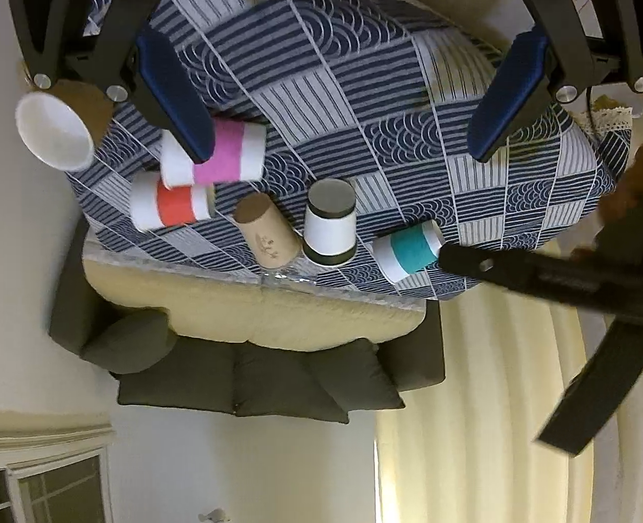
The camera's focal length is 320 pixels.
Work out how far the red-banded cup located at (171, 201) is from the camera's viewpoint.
Roughly 31.4 centimetres from the viewpoint.

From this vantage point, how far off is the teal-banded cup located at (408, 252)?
Somewhere near 42.2 centimetres.

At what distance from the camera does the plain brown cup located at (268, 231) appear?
I'd estimate 37.6 centimetres.

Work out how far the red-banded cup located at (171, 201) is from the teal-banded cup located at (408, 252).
Close to 31.0 centimetres.

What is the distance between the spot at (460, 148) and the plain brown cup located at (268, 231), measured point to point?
Estimated: 24.4 centimetres.

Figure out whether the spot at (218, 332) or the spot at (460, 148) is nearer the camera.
The nearer one is the spot at (460, 148).

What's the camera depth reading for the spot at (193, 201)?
The depth is 32.1 centimetres.

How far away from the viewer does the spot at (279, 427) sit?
Looks like 140.3 centimetres.

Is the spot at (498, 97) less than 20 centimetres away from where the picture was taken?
Yes.

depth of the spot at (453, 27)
22.4 centimetres or so.

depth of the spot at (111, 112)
It's 23.3 centimetres away.

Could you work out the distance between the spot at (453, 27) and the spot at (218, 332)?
Estimated: 116.4 centimetres.

